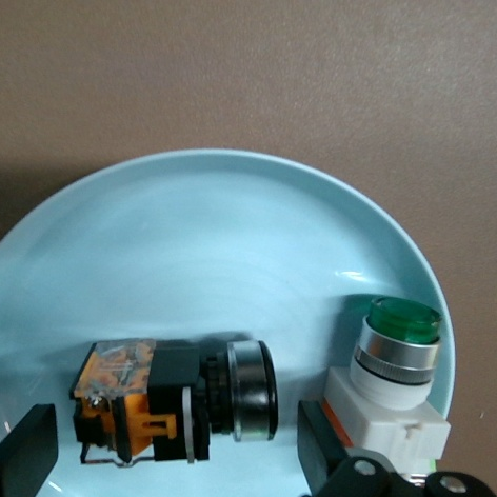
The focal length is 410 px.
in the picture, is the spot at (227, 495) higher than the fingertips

No.

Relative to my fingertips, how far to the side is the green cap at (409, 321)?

0.080 m right, more or less.

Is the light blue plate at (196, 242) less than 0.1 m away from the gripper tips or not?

Yes.

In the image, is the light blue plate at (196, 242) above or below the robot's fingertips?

The light blue plate at (196, 242) appears above the robot's fingertips in the image.

